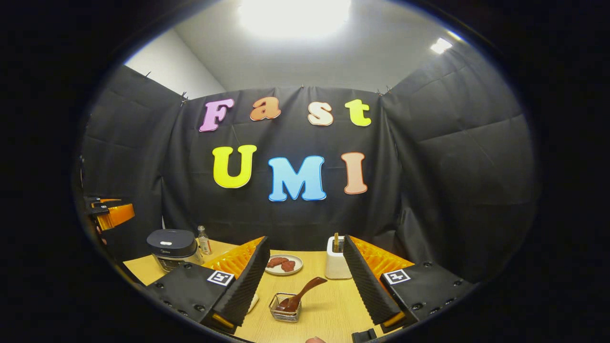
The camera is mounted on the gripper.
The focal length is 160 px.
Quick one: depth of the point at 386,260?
Maybe 84 mm.
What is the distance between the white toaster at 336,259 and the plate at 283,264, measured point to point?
It's about 296 mm.
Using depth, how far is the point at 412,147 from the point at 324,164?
They're about 622 mm apart.
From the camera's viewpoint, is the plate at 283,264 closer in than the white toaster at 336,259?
Nope
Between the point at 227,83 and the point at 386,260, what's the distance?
approx 3939 mm
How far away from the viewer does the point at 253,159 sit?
Depth: 996 mm.
